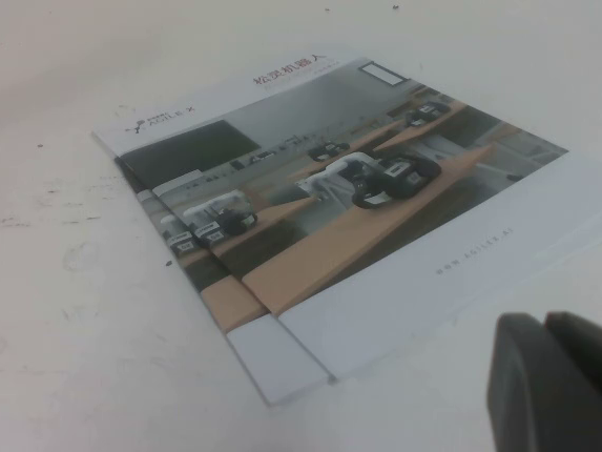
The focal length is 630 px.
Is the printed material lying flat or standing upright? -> It is lying flat on the white surface.
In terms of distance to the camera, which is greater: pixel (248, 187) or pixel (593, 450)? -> pixel (248, 187)
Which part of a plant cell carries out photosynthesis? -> Photosynthesis takes place in the chloroplasts.
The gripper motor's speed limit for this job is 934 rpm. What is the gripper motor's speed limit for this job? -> The gripper motor's speed limit is 934 rpm.
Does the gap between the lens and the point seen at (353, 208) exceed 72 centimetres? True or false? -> false
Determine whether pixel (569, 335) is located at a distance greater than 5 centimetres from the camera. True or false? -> true
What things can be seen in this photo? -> Printed sheets, white tabletop, dark gripper part
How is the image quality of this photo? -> The photo is bright but a little soft and hazy, with low contrast.
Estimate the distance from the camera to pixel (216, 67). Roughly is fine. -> 55 centimetres
